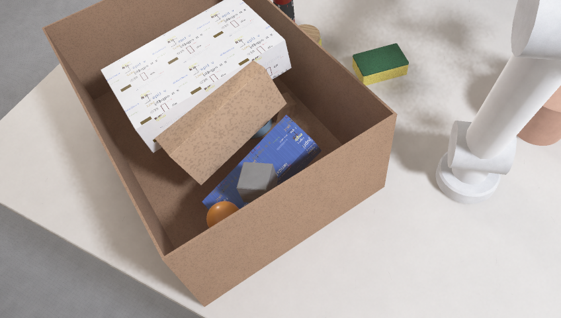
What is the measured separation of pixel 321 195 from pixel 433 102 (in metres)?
0.399

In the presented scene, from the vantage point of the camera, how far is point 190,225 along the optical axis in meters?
0.848

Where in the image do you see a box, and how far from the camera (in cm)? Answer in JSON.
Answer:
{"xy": [192, 65], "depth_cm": 78.8}

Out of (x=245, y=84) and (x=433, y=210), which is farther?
(x=433, y=210)

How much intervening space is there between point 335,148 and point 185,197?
32.2 cm

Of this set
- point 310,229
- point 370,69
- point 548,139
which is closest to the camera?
point 310,229

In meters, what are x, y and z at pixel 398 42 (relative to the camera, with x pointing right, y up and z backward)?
(0.287, 0.283, -1.070)

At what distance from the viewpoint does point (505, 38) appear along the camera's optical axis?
1.038 m

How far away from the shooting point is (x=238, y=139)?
2.600 ft

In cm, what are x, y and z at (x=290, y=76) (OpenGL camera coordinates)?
(2.3, 18.1, -96.8)

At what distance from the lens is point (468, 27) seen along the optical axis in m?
1.072

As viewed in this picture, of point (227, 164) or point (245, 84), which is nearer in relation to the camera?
point (245, 84)

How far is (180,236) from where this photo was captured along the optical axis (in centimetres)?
83.7

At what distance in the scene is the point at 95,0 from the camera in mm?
2527

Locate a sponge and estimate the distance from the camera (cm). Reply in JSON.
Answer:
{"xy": [380, 64], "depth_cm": 98.2}

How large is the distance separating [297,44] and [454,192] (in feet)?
1.318

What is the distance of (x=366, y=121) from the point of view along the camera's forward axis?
2.514ft

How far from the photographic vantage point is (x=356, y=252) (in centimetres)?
78.6

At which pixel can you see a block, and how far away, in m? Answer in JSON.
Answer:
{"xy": [256, 180], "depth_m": 0.678}

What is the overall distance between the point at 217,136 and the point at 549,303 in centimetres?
60.4
